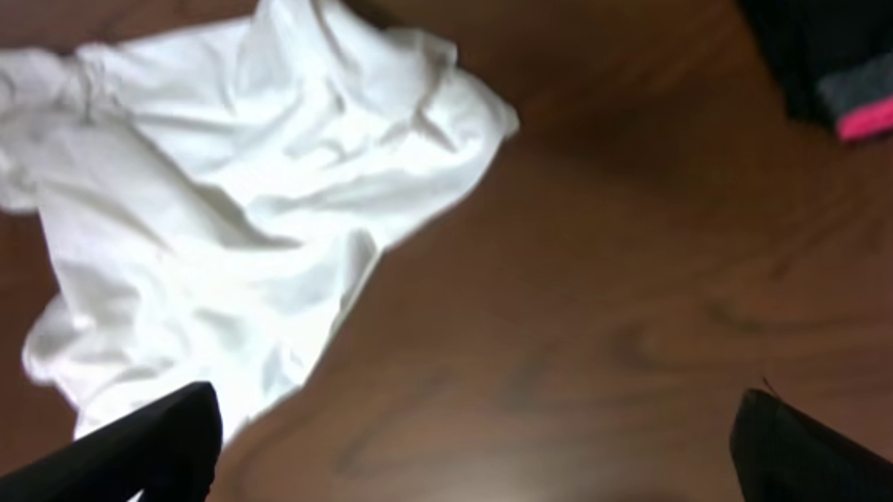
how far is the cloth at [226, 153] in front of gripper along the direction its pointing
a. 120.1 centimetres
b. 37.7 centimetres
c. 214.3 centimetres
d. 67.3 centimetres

b.

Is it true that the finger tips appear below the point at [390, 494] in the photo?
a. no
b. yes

a.

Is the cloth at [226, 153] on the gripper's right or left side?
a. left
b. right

a.

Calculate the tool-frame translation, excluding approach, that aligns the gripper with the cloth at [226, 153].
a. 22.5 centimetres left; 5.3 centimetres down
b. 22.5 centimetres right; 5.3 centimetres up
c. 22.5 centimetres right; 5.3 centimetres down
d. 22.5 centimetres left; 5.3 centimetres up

a.

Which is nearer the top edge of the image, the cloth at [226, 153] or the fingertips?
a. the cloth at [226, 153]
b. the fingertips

a.

